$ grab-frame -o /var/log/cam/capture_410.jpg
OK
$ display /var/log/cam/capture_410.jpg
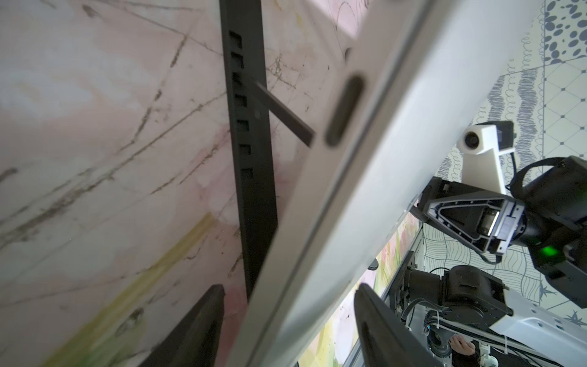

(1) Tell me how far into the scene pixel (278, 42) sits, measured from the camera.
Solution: Approximately 152 millimeters
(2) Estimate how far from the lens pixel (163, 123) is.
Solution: Approximately 95 millimeters
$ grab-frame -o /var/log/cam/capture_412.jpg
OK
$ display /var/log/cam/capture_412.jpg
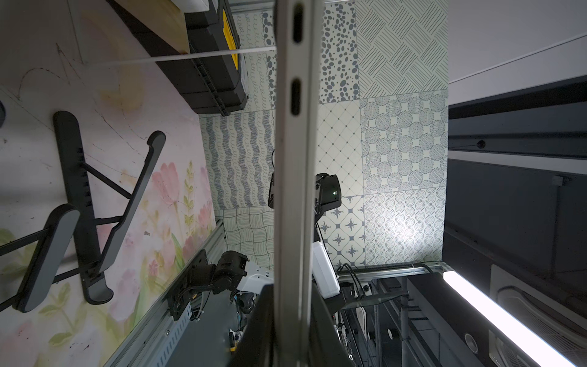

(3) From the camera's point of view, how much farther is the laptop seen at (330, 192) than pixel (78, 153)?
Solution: Approximately 186 millimeters
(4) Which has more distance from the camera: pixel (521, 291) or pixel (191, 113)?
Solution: Pixel (521, 291)
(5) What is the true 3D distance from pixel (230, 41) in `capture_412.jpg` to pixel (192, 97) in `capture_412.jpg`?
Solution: Approximately 189 millimeters
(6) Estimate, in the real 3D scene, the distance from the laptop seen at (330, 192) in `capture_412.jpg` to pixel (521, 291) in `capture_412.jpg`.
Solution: Approximately 2250 millimeters
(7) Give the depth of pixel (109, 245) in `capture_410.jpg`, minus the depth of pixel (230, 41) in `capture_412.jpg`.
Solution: -449 millimeters
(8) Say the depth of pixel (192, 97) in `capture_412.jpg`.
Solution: Approximately 609 millimeters
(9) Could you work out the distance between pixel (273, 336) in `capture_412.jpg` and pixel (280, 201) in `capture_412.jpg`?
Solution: Approximately 48 millimeters
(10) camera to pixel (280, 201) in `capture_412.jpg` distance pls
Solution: Approximately 56 millimeters
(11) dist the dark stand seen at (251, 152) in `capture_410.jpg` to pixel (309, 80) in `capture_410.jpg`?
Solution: Approximately 91 millimeters
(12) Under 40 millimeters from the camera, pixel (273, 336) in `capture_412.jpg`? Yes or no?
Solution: No
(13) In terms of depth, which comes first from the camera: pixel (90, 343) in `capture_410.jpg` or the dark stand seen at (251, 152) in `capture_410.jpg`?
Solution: Pixel (90, 343) in `capture_410.jpg`
